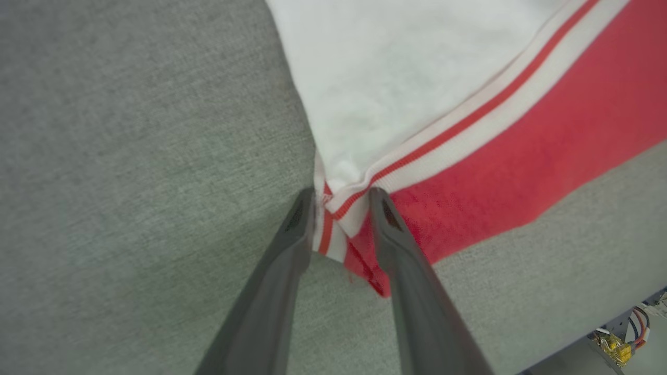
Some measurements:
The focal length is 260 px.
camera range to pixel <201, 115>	8.2 cm
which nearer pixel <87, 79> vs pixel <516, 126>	Pixel <87, 79>
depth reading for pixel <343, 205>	9.8 cm
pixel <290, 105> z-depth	8.5 cm
